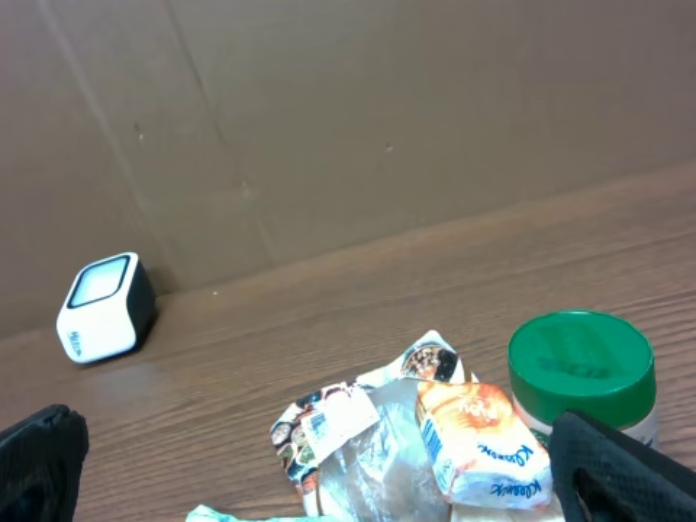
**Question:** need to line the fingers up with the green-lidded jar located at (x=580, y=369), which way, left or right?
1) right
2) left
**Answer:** 1

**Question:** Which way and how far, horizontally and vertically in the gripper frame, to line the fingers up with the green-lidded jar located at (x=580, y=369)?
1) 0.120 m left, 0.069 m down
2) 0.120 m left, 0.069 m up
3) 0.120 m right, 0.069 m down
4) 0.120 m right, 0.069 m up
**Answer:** 3

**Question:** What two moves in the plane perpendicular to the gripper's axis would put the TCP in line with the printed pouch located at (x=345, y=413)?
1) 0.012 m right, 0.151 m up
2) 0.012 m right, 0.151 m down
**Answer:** 2

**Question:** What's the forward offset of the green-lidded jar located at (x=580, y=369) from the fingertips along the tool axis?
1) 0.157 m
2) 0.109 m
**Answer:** 2

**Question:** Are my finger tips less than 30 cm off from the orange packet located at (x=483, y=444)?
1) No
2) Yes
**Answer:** 2

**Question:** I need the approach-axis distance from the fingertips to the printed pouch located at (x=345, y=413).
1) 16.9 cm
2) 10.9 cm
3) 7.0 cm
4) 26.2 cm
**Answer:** 1

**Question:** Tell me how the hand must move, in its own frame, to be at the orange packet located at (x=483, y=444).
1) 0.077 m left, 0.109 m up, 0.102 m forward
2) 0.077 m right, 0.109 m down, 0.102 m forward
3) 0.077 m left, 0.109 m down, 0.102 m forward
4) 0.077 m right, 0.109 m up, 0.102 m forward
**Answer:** 2

